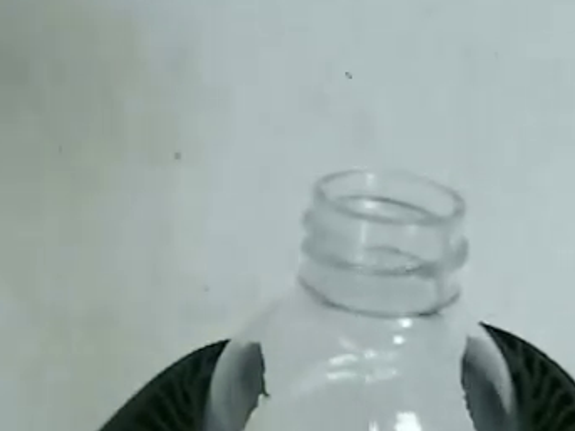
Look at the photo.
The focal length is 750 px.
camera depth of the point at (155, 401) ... 10.9 centimetres
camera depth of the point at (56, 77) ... 21.8 centimetres
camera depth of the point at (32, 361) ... 22.9 centimetres
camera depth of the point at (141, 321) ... 22.8 centimetres
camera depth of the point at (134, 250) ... 22.5 centimetres
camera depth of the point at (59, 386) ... 23.0 centimetres
